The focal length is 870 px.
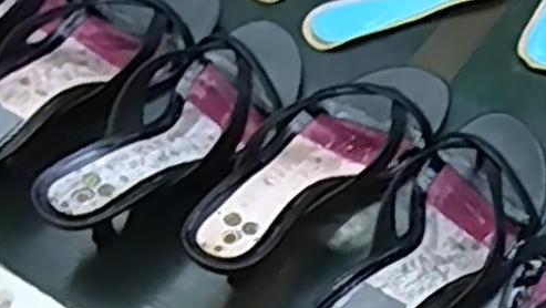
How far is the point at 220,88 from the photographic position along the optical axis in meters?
0.690

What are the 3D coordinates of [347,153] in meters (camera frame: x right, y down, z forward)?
(0.055, 0.000, 0.644)

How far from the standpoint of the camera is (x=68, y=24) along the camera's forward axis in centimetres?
70.2

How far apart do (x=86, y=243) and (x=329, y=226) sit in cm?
16.7

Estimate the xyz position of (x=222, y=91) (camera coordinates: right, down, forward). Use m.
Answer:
(-0.039, -0.048, 0.688)

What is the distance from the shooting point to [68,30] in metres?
0.701

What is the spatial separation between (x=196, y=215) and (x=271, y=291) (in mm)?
82

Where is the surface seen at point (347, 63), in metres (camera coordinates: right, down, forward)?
(0.060, -0.072, 0.702)

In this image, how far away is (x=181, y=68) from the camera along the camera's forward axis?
686 millimetres

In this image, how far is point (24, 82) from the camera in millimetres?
638

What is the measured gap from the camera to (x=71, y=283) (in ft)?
1.972

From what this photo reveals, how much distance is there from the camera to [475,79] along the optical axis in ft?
2.241

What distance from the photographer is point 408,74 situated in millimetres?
681

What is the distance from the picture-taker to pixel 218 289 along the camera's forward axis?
0.582m

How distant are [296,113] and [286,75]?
4.1cm
